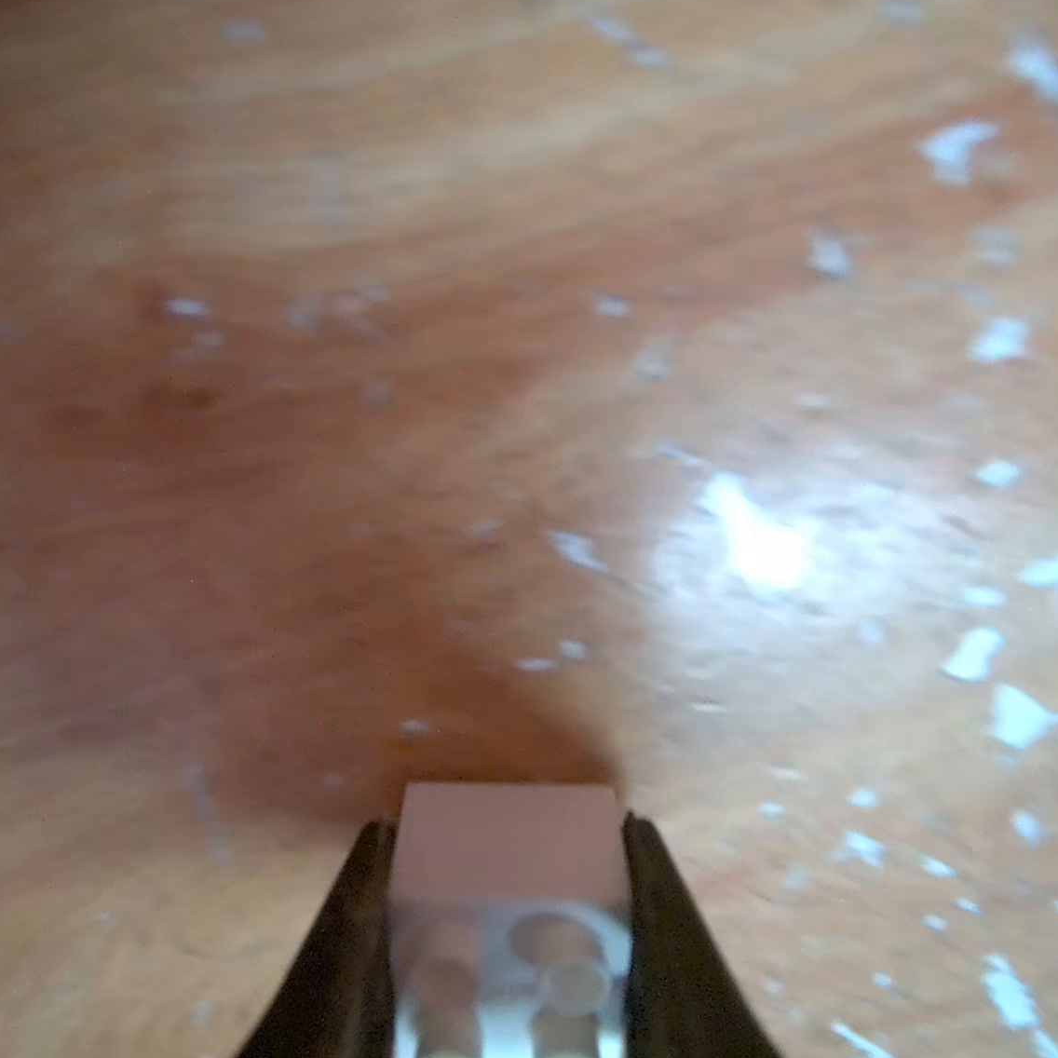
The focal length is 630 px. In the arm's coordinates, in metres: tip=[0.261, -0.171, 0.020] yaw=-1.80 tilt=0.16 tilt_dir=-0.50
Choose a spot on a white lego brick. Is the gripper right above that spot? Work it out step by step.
White lego brick: pixel (507, 925)
Going straight down, the gripper lands at: (498, 851)
Offset right in the picture ≈ 0.001 m
Offset up in the picture ≈ 0.005 m, after correcting for the viewing angle (in raw pixels, the point is below the landing spot)
Picture right, in the arm's axes = (cos(yaw), sin(yaw)) = (cos(-1.80), sin(-1.80)) = (-0.227, -0.974)
Picture up, in the arm's axes = (-sin(yaw), cos(yaw)) = (0.974, -0.227)
Move = offset right × picture right + offset up × picture up = 0.001 × (-0.227, -0.974) + 0.005 × (0.974, -0.227) = (0.005, -0.002) m
Goal = tip + move = (0.261, -0.171) + (0.005, -0.002) = (0.266, -0.173) m
Distance to move = √(0.005² + (-0.002)²) = 0.005 m
Lined up (within 0.02 m)? 0.005 < 0.02, so yes
